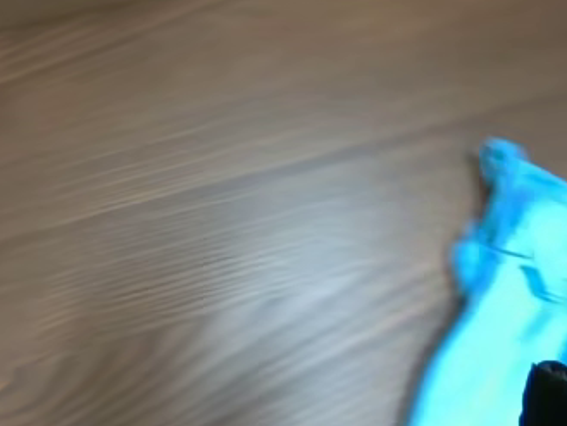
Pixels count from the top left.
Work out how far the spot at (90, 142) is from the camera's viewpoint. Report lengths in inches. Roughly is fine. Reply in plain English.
The spot at (90, 142) has a depth from the camera of 16 in.

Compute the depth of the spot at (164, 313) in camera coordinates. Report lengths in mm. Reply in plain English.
Looking through the camera, the spot at (164, 313) is about 388 mm away.

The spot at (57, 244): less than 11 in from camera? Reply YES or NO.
NO.

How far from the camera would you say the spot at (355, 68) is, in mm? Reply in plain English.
The depth of the spot at (355, 68) is 445 mm.

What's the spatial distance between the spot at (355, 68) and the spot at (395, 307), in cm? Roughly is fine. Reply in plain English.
A straight line from the spot at (355, 68) to the spot at (395, 307) would be 19 cm long.

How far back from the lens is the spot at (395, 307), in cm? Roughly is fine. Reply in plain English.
The spot at (395, 307) lies at roughly 40 cm from the camera.

